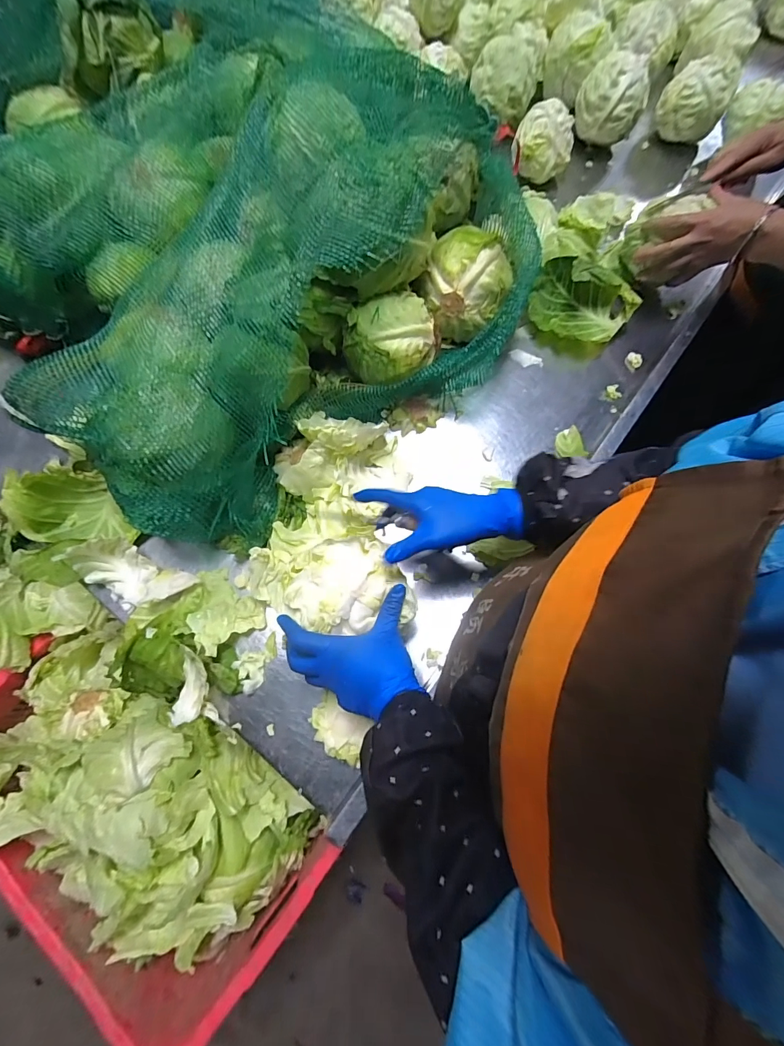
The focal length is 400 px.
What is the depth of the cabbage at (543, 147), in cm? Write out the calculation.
Endpoints: (543, 100), (543, 184)
Physical size ≈ 14.8 cm
Size in the image = 184 − 100 = 84 px
Depth = focal length × physical size / size in the image = 400 × 14.8 / 84 = 70.5 cm
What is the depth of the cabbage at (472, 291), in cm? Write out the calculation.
Endpoints: (464, 224), (464, 343)
Physical size ≈ 16.4 cm
Size in the image = 343 − 224 = 119 px
Depth = focal length × physical size / size in the image = 400 × 16.4 / 119 = 55.1 cm
